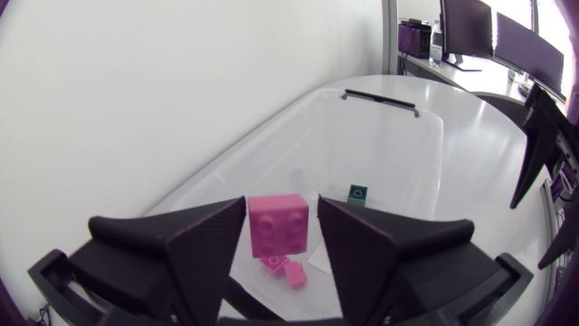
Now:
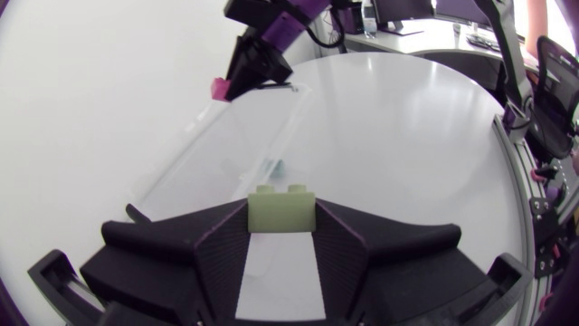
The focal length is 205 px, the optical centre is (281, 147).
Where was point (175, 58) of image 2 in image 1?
[244, 33]
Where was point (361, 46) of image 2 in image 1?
[420, 71]
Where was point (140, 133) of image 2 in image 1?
[186, 111]
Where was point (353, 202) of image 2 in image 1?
hidden
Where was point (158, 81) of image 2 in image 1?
[221, 54]
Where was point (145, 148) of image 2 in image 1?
[188, 130]
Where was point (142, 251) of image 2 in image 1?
on the gripper
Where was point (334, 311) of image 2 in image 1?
on the gripper
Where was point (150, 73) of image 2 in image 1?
[213, 43]
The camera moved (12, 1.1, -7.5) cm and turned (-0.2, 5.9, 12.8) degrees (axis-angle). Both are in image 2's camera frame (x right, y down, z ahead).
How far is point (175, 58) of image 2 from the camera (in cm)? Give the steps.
Match in image 1: (244, 33)
Lens distortion: too large to triangulate
Depth by eye ≈ 52.3 cm
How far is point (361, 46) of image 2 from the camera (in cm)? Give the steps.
Match in image 1: (420, 71)
Lens distortion: too large to triangulate
Depth by eye ≈ 118.0 cm
